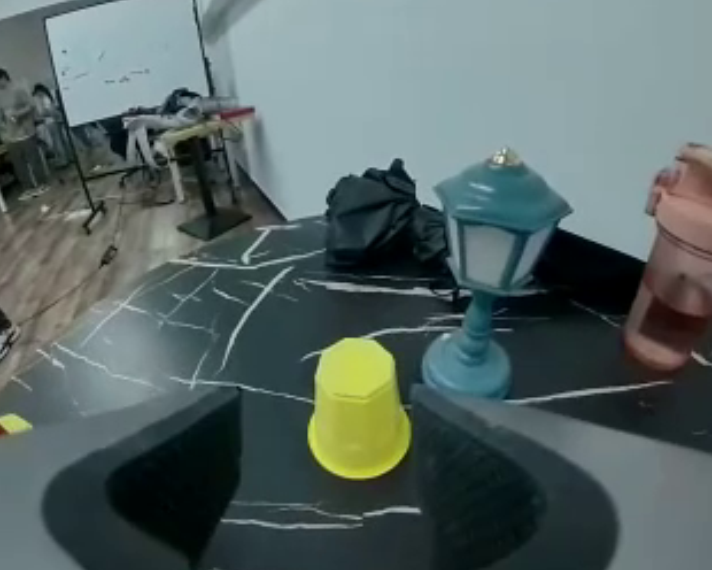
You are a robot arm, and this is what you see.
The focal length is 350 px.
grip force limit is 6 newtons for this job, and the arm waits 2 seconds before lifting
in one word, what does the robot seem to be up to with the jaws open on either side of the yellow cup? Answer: grasping
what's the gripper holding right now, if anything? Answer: nothing
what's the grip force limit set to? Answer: 6 newtons
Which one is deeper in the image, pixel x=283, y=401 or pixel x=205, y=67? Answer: pixel x=205, y=67
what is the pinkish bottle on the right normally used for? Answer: holding drinks
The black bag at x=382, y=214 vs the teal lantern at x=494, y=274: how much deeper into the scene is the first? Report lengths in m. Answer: 0.222 meters
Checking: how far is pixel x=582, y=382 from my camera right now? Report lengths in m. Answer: 0.276 meters
